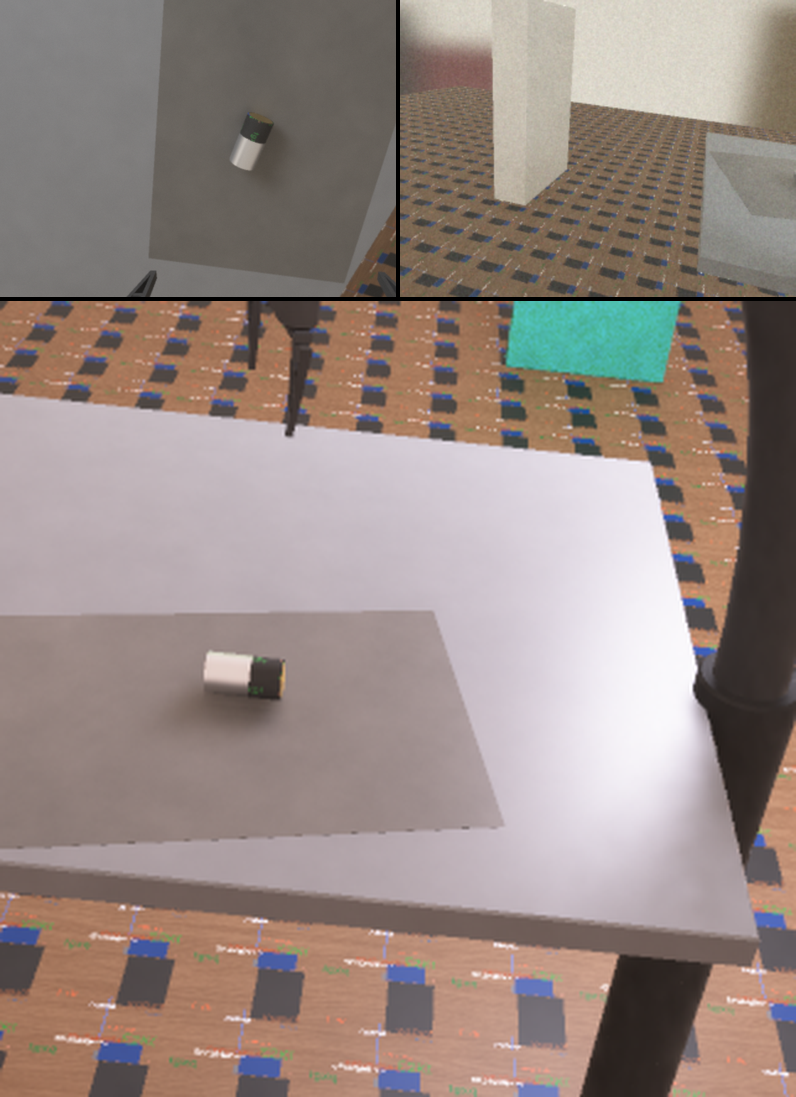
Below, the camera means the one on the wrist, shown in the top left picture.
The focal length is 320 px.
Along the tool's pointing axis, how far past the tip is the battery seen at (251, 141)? The battery seen at (251, 141): 21.9 cm.
